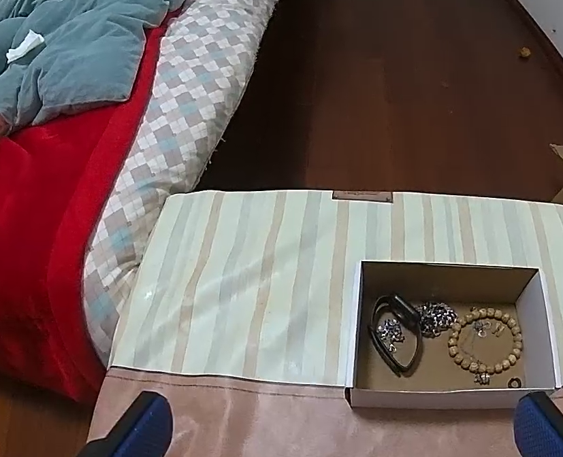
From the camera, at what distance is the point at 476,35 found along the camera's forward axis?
5.198 feet

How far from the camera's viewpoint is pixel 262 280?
1.485 ft

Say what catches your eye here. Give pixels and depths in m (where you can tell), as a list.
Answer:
- white open cardboard box (542, 315): 0.314 m
- wooden bead bracelet (485, 339)
- black bangle (396, 332)

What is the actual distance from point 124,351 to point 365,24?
1.746m

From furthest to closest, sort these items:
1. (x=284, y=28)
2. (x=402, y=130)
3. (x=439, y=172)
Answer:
(x=284, y=28), (x=402, y=130), (x=439, y=172)

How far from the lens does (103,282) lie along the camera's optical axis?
469 mm

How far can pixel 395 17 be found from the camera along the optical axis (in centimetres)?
173.5

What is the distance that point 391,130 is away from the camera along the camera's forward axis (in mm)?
1237

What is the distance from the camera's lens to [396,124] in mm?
1248

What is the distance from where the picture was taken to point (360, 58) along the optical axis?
4.987ft

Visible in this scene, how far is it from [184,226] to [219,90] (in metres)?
0.306

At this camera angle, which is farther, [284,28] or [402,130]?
[284,28]

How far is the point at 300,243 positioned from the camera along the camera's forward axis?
1.561 ft

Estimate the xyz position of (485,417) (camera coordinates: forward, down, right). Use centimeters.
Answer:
(32.5, 17.4, 18.6)

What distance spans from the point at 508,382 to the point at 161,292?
386 mm

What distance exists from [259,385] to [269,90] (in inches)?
49.18

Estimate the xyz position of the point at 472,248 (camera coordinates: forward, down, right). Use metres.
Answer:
(0.438, 0.020, 0.215)

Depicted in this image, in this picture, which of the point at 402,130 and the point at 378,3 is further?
the point at 378,3
